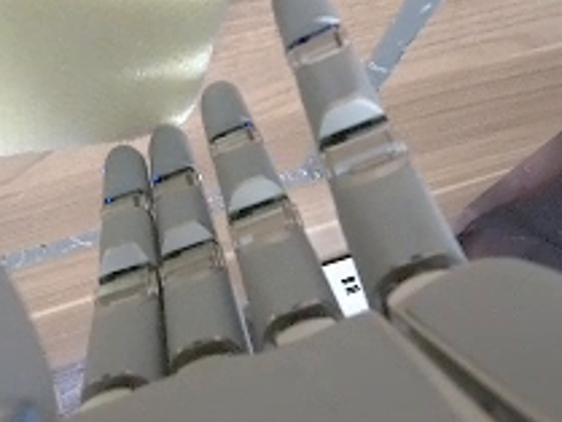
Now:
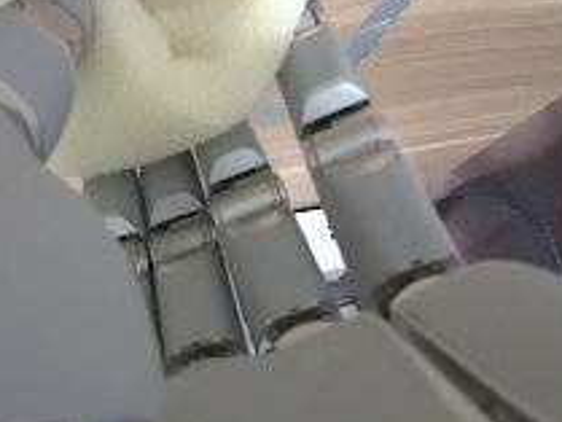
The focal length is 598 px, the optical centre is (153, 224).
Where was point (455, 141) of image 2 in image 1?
[465, 182]
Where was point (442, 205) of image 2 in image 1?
[458, 242]
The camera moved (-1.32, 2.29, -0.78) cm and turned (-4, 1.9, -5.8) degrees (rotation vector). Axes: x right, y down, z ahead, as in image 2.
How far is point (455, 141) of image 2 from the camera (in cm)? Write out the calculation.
In image 1: (465, 182)
Lens distortion: small, but non-square pixels can throw off triangulation
Depth ≈ 46.0 cm
